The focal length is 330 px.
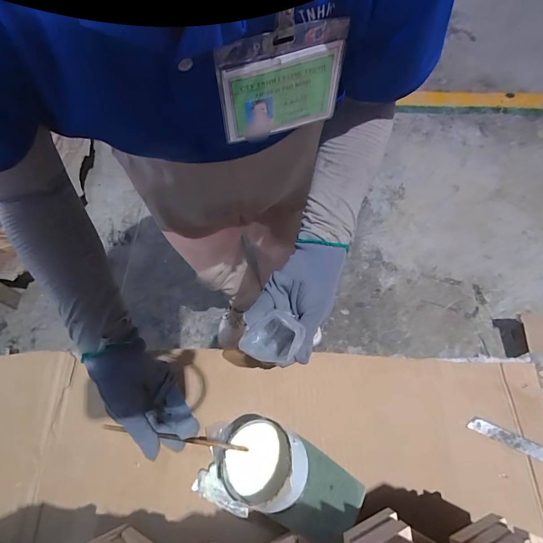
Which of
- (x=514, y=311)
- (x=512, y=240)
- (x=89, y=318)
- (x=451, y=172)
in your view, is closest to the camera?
(x=89, y=318)

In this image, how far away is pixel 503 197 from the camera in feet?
4.815

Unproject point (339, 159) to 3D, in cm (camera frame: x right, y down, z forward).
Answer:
(7.7, -12.7, 37.4)

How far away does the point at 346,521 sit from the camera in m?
0.311

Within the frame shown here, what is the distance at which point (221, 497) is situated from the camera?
1.196 feet

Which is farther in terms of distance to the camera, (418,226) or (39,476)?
(418,226)

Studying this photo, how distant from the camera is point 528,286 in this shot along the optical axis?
1.252 metres

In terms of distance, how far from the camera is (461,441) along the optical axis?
0.408m

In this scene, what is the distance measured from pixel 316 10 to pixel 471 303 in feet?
4.269

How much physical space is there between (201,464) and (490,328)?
1.208 metres

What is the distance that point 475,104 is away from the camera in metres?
1.767

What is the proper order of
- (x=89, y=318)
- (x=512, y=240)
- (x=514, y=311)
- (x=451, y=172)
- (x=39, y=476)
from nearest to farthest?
(x=89, y=318) → (x=39, y=476) → (x=514, y=311) → (x=512, y=240) → (x=451, y=172)

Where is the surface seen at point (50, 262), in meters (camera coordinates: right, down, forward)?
(-0.229, -0.010, 0.342)

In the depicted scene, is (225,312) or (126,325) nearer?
(126,325)

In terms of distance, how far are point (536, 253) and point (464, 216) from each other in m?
0.300

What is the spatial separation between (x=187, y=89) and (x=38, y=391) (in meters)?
0.410

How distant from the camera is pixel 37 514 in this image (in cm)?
37.3

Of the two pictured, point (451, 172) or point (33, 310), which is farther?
point (451, 172)

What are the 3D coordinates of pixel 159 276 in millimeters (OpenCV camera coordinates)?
(-435, 18, 1285)

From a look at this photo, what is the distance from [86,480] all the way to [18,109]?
1.295ft

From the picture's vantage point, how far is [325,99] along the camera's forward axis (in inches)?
11.14

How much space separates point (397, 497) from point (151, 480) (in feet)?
0.936

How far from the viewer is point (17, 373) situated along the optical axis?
43.0cm
